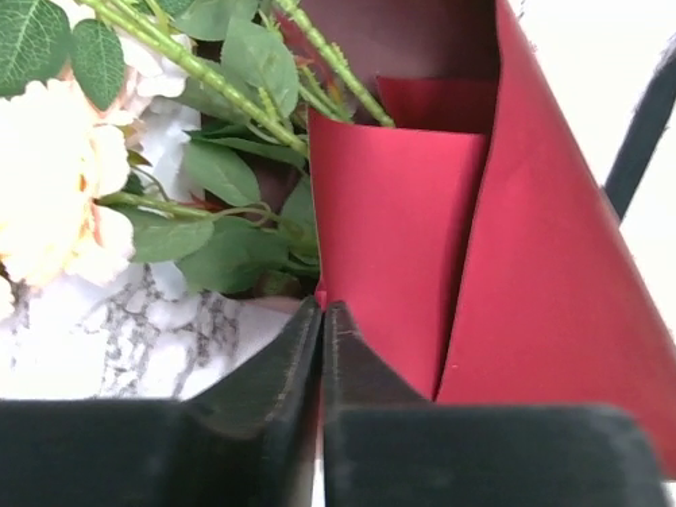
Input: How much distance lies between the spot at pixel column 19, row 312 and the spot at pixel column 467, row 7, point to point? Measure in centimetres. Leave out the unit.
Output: 25.5
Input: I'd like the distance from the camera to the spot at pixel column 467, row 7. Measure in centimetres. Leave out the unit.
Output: 26.3
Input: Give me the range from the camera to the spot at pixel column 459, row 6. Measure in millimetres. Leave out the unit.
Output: 264
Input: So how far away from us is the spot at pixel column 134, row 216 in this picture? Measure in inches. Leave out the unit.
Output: 7.9
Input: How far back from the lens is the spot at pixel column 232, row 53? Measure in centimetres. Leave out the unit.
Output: 20.7
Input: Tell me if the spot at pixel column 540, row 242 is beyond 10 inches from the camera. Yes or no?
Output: No.
